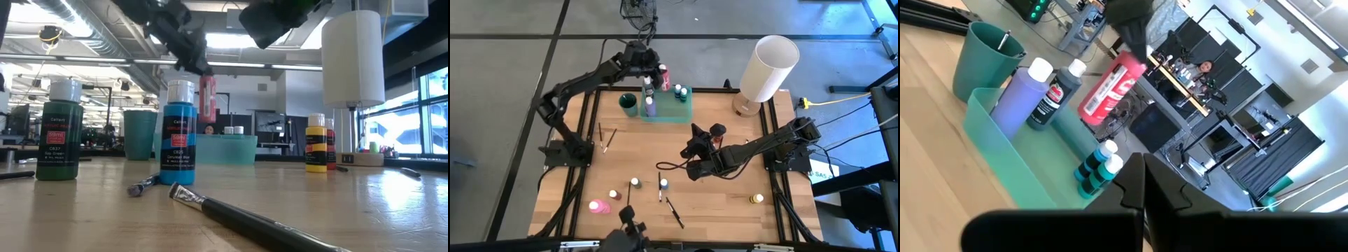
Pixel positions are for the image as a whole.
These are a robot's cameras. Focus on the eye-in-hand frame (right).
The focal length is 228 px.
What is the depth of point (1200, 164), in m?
3.452
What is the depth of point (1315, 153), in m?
4.498
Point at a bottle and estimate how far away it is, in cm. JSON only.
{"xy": [1109, 88], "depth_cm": 36.9}
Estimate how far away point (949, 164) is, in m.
0.301
